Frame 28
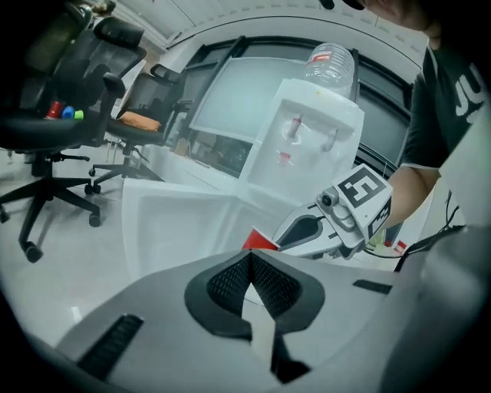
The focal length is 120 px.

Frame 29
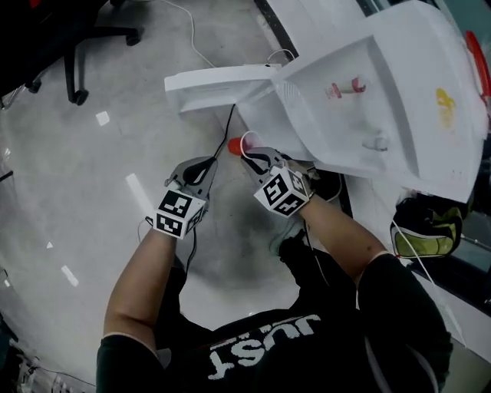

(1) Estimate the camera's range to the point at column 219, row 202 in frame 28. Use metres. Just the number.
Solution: 0.352
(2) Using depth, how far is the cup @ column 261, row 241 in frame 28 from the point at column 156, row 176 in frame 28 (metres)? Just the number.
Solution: 1.386
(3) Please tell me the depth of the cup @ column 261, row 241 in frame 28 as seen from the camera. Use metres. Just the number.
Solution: 0.167
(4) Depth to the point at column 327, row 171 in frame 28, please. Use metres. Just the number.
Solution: 0.311
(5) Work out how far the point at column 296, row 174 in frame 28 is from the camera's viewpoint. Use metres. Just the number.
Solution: 0.337
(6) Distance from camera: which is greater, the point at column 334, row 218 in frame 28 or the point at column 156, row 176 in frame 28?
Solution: point at column 156, row 176 in frame 28
